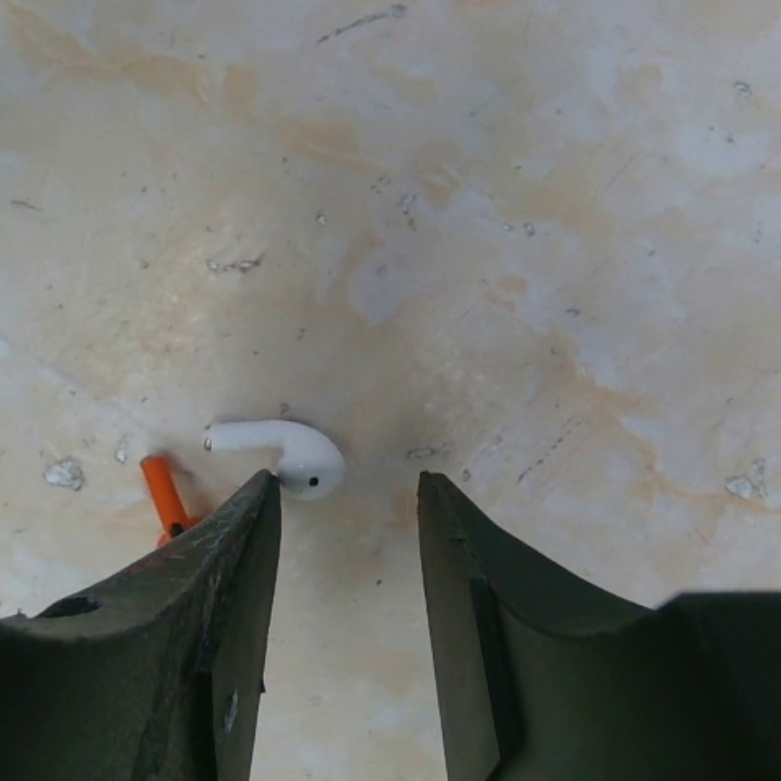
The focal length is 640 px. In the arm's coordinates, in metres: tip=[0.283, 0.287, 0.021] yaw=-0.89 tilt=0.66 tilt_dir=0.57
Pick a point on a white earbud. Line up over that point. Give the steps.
White earbud: pixel (280, 453)
Spot straight below the gripper: (351, 472)
Offset right in the image ≈ -0.018 m
Offset up in the image ≈ 0.005 m
Image right, in the arm's axes = (cos(yaw), sin(yaw)) = (cos(-0.89), sin(-0.89)) = (0.629, -0.777)
Image up, in the arm's axes = (-sin(yaw), cos(yaw)) = (0.777, 0.629)
Move = offset right × image right + offset up × image up = -0.018 × (0.629, -0.777) + 0.005 × (0.777, 0.629) = (-0.007, 0.017) m
Target = tip + move = (0.283, 0.287) + (-0.007, 0.017) = (0.276, 0.304) m
Distance to move = √((-0.007)² + 0.017²) = 0.018 m
Lined up already (within 0.02 m)? 0.018 < 0.02, so yes
